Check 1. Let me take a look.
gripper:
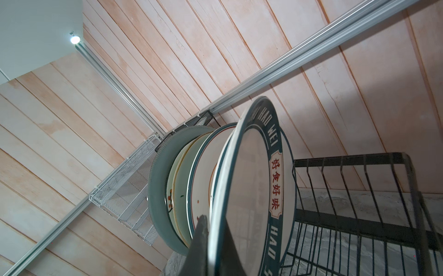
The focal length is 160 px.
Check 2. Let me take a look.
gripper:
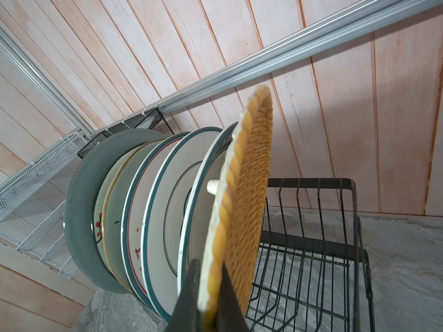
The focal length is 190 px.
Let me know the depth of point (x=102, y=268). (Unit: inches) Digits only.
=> 8
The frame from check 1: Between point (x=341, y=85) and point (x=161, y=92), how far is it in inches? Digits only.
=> 23
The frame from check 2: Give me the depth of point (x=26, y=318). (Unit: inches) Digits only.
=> 21
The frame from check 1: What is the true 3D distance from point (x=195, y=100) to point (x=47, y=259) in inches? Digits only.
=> 30
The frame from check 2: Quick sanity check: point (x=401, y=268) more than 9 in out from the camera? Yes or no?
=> yes
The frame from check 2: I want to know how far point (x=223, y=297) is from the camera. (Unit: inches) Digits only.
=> 3
